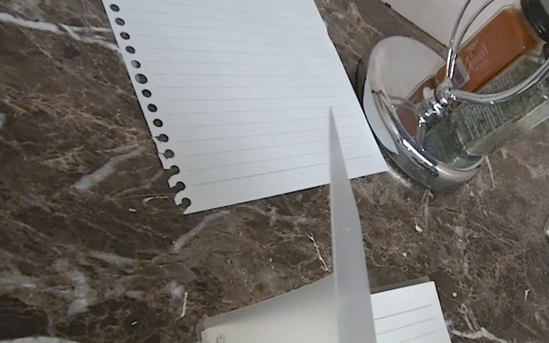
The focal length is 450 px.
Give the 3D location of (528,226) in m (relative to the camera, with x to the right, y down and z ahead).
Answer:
(0.264, 0.053, 0.424)

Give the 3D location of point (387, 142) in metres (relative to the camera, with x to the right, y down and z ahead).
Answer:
(0.095, -0.021, 0.362)

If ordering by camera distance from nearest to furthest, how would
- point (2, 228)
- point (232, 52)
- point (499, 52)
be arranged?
point (2, 228) < point (232, 52) < point (499, 52)

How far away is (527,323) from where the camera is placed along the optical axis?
1.161 feet

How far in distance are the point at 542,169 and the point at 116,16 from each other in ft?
1.531

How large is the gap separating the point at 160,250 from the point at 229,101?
0.111 meters

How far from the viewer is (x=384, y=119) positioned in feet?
1.192

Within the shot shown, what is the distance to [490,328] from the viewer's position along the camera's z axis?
329 millimetres

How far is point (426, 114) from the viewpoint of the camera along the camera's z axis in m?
0.376

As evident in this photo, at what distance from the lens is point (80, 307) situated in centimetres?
21.3

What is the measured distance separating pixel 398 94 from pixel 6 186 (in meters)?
0.278

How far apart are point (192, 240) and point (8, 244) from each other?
0.080 m

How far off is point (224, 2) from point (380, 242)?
0.200 metres

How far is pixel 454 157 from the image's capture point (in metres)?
0.373

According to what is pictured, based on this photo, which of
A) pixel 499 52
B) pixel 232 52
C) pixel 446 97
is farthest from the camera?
pixel 446 97

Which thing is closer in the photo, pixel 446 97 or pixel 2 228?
pixel 2 228

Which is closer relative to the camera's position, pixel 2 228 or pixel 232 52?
pixel 2 228

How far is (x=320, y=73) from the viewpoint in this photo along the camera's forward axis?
1.211 ft

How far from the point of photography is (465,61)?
0.381 metres

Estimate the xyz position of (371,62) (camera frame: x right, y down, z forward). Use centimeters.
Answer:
(8.6, -8.6, 38.6)

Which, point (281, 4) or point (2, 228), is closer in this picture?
point (2, 228)

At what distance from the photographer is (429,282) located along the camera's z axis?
1.052 ft

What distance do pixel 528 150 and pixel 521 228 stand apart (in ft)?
0.411
